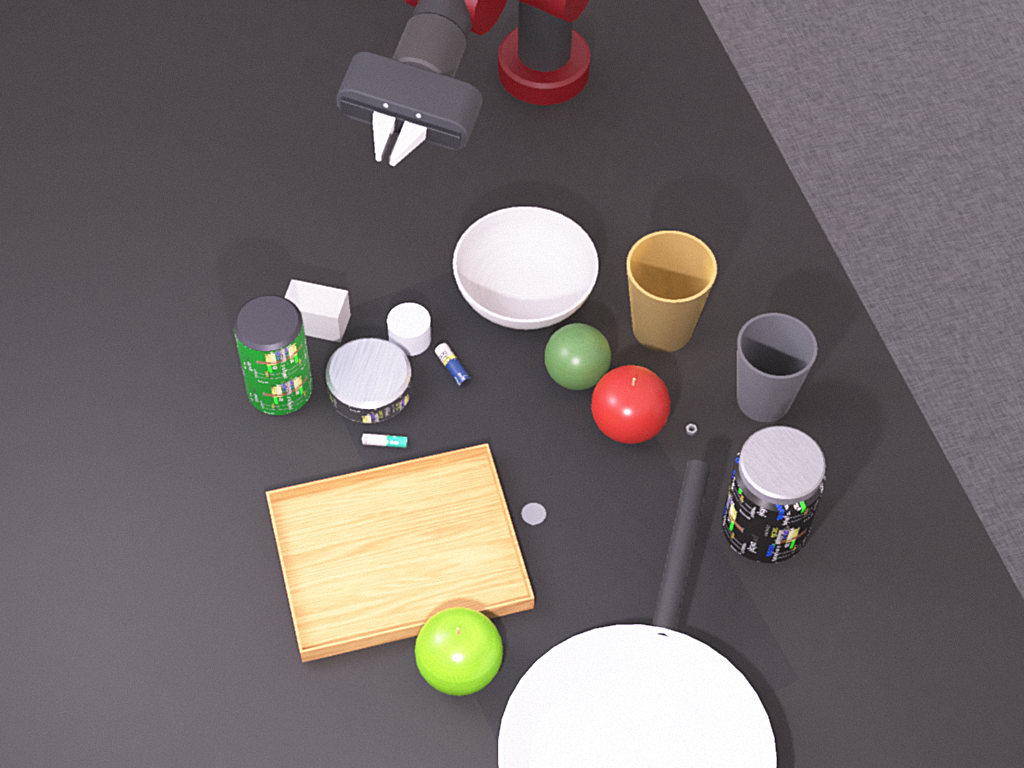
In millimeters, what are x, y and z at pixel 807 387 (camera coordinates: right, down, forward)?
(301, 4, 1751)

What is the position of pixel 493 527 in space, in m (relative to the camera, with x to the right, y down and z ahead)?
(-0.018, 0.138, 1.654)

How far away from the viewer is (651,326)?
5.680 feet

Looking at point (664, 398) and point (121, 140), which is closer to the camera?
point (664, 398)

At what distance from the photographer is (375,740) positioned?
1537 millimetres

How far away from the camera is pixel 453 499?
167.0 cm

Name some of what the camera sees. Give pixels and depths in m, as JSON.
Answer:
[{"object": "tray", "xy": [396, 550], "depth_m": 1.639}, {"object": "coin", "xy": [533, 514], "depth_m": 1.663}]

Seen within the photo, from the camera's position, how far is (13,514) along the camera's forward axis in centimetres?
165.9

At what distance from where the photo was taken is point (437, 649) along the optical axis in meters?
1.513

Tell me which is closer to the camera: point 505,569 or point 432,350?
point 505,569

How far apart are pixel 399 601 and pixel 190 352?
36.2cm

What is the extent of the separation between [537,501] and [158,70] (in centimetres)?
71.3

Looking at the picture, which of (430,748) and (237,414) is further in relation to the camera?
(237,414)

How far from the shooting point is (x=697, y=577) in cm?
163.0

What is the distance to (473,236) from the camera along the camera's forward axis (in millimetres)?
1801

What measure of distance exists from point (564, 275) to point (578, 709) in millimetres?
486

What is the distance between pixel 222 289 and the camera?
181.0cm

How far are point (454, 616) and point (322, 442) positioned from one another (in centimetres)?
27.0
